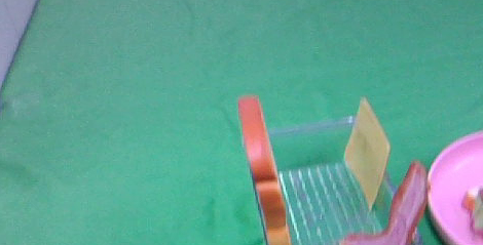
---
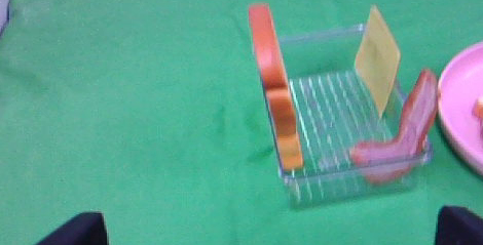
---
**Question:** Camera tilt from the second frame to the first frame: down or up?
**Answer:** up

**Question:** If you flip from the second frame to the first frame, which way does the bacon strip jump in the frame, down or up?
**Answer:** down

